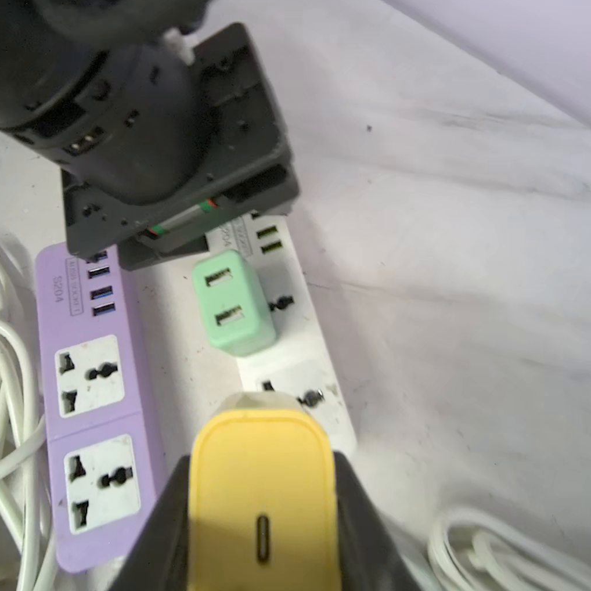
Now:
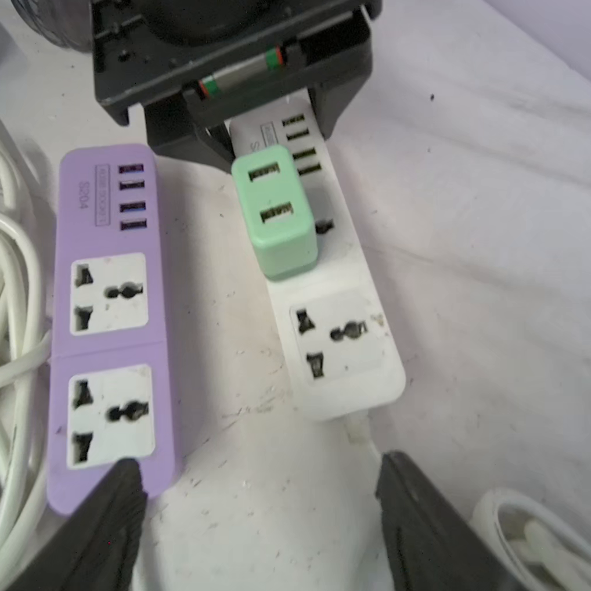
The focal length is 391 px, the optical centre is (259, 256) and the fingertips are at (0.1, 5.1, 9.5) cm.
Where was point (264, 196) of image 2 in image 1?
[218, 300]
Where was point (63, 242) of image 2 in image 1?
[45, 332]
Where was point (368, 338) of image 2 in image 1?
[324, 407]
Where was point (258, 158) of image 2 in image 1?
[213, 265]
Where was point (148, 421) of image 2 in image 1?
[133, 484]
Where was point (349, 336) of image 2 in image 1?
[308, 405]
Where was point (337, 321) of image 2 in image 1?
[297, 391]
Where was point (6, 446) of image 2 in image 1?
[20, 520]
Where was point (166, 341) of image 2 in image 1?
[142, 411]
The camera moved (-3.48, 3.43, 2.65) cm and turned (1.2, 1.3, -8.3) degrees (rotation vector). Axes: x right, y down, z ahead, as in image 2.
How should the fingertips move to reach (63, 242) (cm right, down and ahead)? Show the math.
Same point in image 1: (45, 332)
Lens distortion: small, but non-square pixels can throw off triangulation
Estimated depth ~ 18.8 cm
Right of the camera = (x - centre x) * depth / focal length = (63 - 259) * 18.8 / 391 = -9.4 cm
Down from the camera = (y - centre y) * depth / focal length = (242 - 256) * 18.8 / 391 = -0.7 cm
Offset = (right, down, depth) - fingertips = (-9.4, -0.7, 18.8) - (0.1, 5.1, 9.5) = (-9.5, -5.8, 9.3) cm
Between the fingers? no
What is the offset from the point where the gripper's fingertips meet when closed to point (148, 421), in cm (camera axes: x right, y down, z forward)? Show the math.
Same point in image 1: (133, 484)
Lens distortion: small
With the camera's turn undone = (133, 484) rotated by (-1.2, -1.3, 8.3) degrees = (89, 475)
Disparity in x = 89 - 148 = -59 px
Pixels from centre = 89 - 259 = -170 px
Depth = (focal length * move right - pixels from centre * move ahead) / disparity = (391 * (-3.48) - (-170) * 2.65) / (-59) = (-1360.68 - (-450.5)) / (-59) = -910.18 / (-59) = 15.4 cm
Right of the camera ~ -4.4 cm
Down from the camera ~ 6.1 cm
Offset = (right, down, depth) - fingertips = (-4.4, 6.1, 15.4) - (0.1, 5.1, 9.5) = (-4.5, 1.0, 5.9) cm
Between the fingers? no
